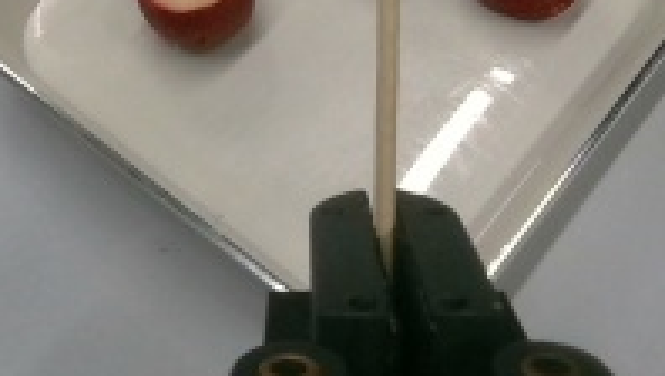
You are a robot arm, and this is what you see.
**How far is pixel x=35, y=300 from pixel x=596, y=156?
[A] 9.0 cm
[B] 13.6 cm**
B

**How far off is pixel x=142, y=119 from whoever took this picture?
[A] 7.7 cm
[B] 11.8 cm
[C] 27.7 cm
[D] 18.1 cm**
D

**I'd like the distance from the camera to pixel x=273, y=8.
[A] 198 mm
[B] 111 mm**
A

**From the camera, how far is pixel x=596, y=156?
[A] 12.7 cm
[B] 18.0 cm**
B

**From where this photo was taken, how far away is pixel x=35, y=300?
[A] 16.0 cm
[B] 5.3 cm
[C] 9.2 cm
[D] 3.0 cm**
A

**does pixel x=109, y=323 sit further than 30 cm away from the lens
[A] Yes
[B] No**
B

